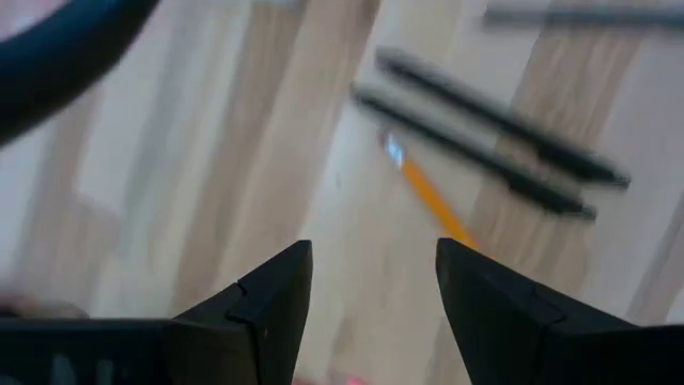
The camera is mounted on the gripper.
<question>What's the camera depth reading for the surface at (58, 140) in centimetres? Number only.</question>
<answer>25.4</answer>
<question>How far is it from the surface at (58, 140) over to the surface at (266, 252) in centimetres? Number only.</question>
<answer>18.4</answer>
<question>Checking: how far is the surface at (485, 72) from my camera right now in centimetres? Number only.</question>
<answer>18.8</answer>
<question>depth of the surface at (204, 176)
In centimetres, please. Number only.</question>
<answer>22.7</answer>
